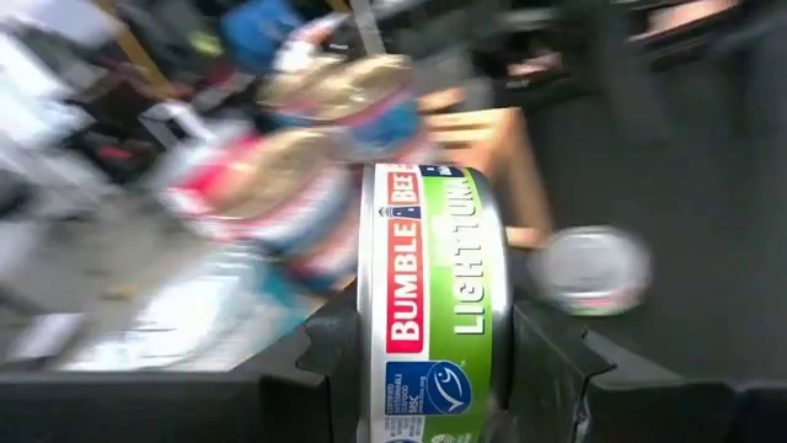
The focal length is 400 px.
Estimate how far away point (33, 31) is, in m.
2.672
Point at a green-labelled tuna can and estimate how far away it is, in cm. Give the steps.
Position in the image: (431, 283)
Edges: (357, 303), (510, 303)
Span in pixels = 510 - 357 = 153 px
True span ≈ 3.3 cm
Depth = focal length · true span / span in pixels = 400 · 3.3 / 153 = 8.6 cm
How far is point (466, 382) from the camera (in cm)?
8.3
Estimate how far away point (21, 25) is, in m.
2.649
